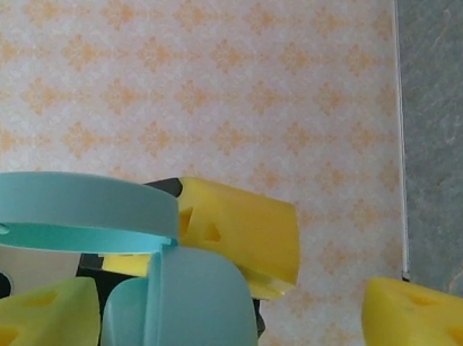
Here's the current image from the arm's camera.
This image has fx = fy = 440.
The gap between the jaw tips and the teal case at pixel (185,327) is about 32 mm.
